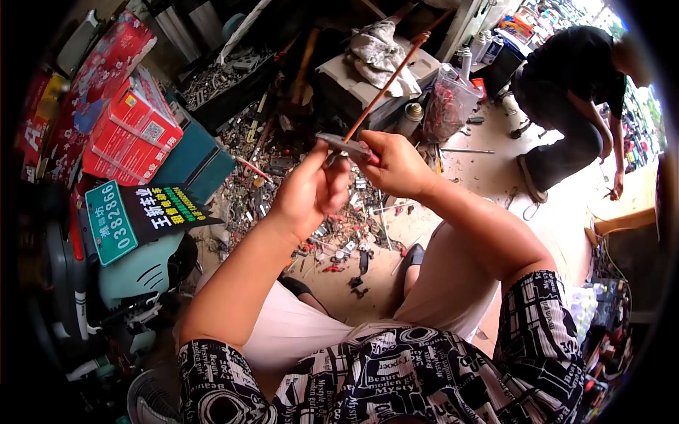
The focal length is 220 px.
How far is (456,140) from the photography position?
2.502ft

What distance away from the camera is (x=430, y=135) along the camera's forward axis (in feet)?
2.322

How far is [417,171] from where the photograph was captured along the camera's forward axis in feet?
0.904

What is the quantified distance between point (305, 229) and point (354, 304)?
1.649ft

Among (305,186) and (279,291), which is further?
(279,291)

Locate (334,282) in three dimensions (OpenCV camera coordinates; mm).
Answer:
(-25, 257, 674)

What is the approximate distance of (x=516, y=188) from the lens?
0.742 meters

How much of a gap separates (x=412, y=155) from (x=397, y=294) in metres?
0.542

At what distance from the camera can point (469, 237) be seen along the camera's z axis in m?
0.265

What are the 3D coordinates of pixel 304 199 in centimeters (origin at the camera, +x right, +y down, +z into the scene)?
(-4.1, -0.4, 23.8)

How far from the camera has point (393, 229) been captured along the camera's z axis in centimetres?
70.4

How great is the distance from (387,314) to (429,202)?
53.5 centimetres

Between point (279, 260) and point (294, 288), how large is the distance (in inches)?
17.11

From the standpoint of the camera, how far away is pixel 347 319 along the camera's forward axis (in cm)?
64.9

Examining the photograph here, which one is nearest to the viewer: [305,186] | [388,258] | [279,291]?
[305,186]

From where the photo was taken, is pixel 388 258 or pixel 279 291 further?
pixel 388 258

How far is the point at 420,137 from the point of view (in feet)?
2.438

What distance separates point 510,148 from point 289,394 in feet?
3.700

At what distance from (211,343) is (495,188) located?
3.318 ft

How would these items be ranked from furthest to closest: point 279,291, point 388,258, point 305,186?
point 388,258 → point 279,291 → point 305,186

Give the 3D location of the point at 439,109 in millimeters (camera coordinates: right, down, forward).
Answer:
(307, -296, 590)

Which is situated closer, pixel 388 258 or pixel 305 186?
pixel 305 186

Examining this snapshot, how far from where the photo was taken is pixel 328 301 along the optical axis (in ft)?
2.175
